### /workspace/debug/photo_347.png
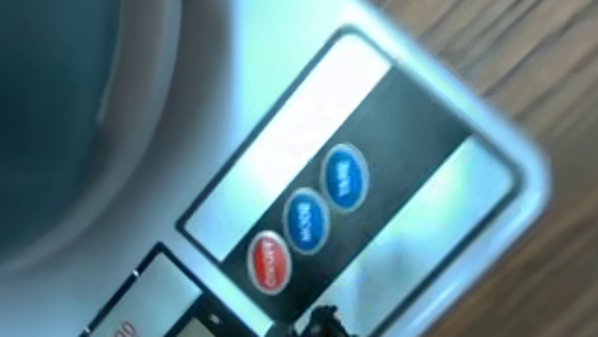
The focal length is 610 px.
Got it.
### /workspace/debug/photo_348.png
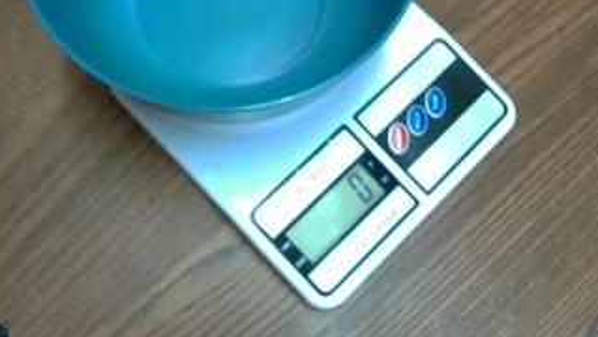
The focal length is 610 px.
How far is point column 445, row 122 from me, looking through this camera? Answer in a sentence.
Seen from the camera, point column 445, row 122 lies at a depth of 317 mm.
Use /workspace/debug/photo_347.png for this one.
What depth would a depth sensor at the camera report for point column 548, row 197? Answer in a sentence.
The camera is separated from point column 548, row 197 by 147 mm.
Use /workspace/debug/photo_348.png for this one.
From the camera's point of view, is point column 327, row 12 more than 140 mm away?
yes
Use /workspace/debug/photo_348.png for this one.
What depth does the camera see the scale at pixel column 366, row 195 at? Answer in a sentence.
Seen from the camera, the scale at pixel column 366, row 195 lies at a depth of 305 mm.
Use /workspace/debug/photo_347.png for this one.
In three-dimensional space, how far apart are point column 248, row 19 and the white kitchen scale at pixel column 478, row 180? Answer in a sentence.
Point column 248, row 19 and the white kitchen scale at pixel column 478, row 180 are 67 mm apart.
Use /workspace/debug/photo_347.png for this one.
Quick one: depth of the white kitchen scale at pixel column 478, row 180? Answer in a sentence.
The white kitchen scale at pixel column 478, row 180 is at a depth of 137 mm.
